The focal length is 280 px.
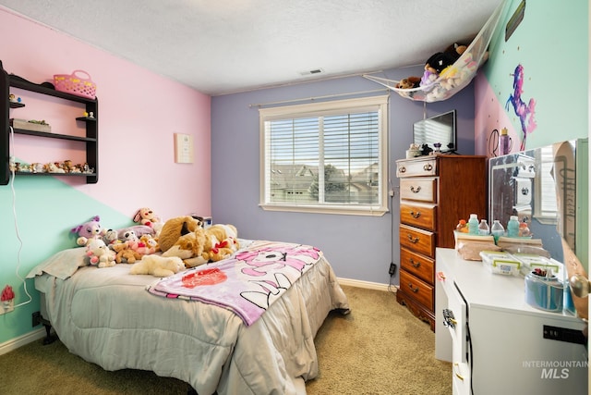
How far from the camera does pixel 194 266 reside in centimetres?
209

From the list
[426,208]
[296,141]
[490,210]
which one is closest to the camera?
[490,210]

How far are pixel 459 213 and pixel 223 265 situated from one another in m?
1.92

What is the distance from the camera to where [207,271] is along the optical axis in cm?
189

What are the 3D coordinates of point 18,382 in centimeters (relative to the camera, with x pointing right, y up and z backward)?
(-172, -115, -173)

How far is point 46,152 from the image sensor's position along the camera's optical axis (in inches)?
89.2

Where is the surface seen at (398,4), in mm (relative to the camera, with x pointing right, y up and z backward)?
(750, 1405, -2031)

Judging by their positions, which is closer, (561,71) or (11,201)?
(561,71)

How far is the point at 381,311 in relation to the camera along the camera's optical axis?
8.82ft

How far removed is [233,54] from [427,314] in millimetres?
3029

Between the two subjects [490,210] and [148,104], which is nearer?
[490,210]

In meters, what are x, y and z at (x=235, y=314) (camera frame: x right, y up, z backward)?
(-0.30, -0.58, -1.39)

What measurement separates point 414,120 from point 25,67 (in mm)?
3497

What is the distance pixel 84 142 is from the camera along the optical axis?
254 centimetres

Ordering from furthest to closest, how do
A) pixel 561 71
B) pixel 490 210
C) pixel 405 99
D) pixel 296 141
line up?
pixel 296 141
pixel 405 99
pixel 490 210
pixel 561 71

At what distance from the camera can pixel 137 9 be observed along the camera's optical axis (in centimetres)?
207

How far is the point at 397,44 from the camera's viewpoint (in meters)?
2.62

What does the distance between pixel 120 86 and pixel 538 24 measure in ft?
11.1

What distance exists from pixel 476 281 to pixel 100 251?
7.83ft

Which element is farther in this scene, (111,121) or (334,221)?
(334,221)

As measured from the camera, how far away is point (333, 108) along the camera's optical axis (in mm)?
3408

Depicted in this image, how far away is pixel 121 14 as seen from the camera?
83.7 inches

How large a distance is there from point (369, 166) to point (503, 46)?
5.30 ft
